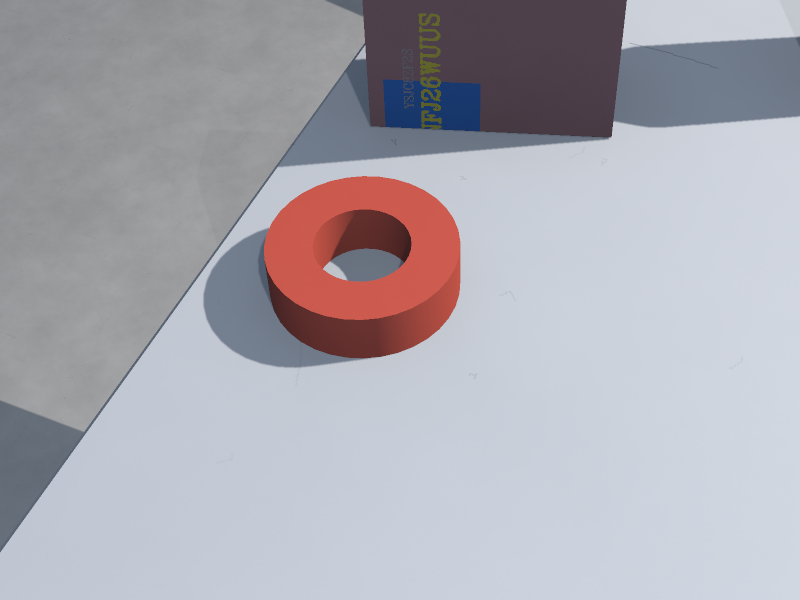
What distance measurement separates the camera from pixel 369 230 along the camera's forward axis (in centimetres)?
46.6

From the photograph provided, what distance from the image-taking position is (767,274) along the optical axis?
1.509 ft

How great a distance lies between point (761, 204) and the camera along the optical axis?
0.481m

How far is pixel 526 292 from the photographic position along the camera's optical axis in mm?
458

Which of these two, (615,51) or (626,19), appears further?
(626,19)

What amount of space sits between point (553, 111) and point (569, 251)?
5.9 cm

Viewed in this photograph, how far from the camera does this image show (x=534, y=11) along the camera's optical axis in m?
0.466

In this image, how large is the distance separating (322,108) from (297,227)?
82mm

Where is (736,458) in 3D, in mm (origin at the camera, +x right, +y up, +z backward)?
(100, -47, -413)

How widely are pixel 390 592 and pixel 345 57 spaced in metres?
1.619

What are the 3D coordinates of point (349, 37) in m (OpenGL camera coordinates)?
(-0.072, 0.373, -1.977)

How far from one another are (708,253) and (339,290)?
12.7 cm

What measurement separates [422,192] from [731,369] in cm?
11.6

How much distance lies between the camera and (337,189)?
46.6 centimetres

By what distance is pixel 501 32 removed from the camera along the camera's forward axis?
0.474 metres

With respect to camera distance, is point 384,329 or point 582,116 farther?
point 582,116

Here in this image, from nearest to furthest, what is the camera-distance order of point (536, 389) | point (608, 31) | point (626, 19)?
point (536, 389) → point (608, 31) → point (626, 19)

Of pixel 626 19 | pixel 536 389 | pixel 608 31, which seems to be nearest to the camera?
pixel 536 389

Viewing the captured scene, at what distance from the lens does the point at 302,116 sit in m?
1.870

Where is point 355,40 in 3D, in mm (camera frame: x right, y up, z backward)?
(-63, 368, -1972)

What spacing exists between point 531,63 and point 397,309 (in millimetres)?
110

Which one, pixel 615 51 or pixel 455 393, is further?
pixel 615 51

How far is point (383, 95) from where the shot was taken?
19.71 inches
